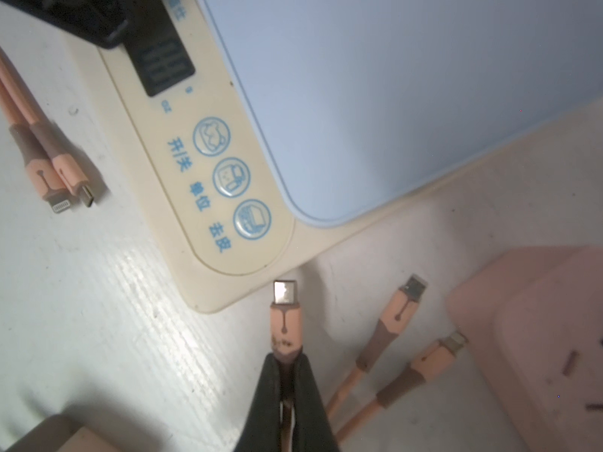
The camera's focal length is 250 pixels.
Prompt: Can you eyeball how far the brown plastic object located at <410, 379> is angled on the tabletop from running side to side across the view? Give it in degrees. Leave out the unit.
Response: 39

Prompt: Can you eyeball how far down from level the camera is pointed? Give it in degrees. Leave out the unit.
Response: 87

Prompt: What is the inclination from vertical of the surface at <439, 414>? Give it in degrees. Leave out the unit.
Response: 90

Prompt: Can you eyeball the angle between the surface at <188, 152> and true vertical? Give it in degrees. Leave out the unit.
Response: 89

